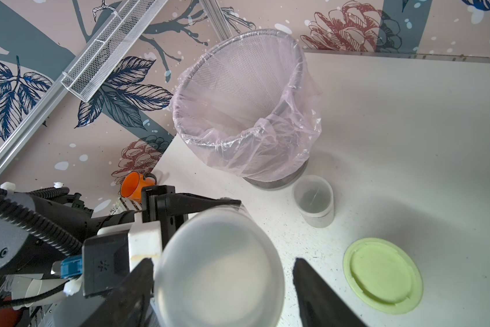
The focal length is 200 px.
Is the green-lidded jar at (x=383, y=275) beyond where the jaws end up after a 20cm advance along their pointing direction? (Y/N)
Answer: N
Does aligning the hand with the green-lidded jar at (x=383, y=275) involve moving right? (Y/N)
Answer: Y
Looking through the gripper camera, what's the vertical distance between the gripper's aim line and the green-lidded jar at (x=383, y=275) (cm)? Number only. Use signs: + is down.
Answer: 14.9
